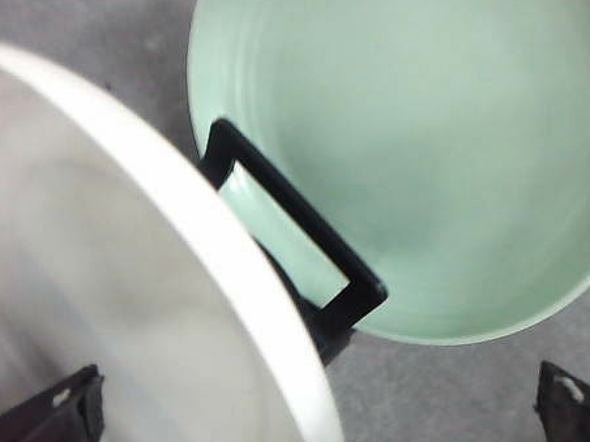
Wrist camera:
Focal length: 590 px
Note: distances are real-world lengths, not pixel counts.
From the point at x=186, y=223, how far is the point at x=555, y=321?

~29.9cm

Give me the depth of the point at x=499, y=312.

~25.1cm

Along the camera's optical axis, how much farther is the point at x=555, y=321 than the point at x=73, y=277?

~13.8cm

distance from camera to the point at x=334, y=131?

~28.1cm

